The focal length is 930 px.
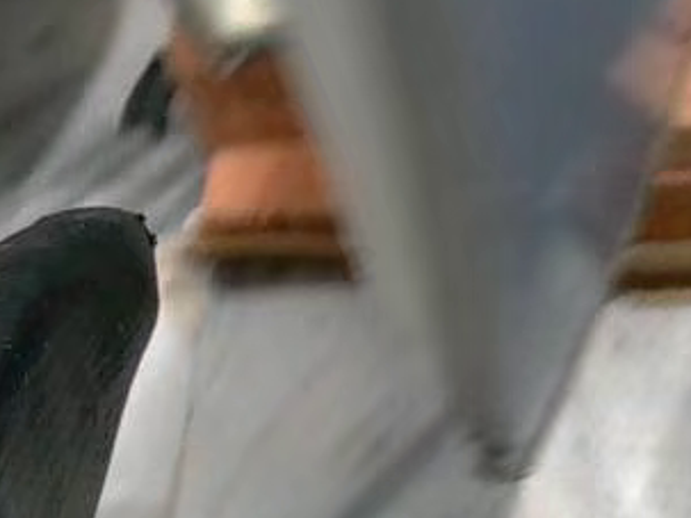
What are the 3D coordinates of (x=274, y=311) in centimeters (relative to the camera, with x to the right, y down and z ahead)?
(-7.0, 5.2, 95.0)

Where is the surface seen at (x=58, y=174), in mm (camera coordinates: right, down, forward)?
(-340, -102, 1102)

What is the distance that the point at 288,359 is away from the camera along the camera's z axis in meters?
0.92

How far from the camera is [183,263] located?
1.00 m

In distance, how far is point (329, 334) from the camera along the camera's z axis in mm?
924

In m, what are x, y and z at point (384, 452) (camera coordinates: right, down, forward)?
(0.037, 0.177, 0.857)

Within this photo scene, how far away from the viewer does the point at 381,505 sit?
83.5 cm

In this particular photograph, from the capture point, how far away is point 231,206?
3.087 feet

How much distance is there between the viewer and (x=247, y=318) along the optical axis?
3.122 ft

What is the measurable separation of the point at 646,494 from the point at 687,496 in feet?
0.11

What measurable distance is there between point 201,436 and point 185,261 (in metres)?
0.20

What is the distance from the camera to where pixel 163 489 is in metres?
0.88

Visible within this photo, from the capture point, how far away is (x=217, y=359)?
36.85 inches

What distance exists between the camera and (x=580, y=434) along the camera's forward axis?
2.724ft
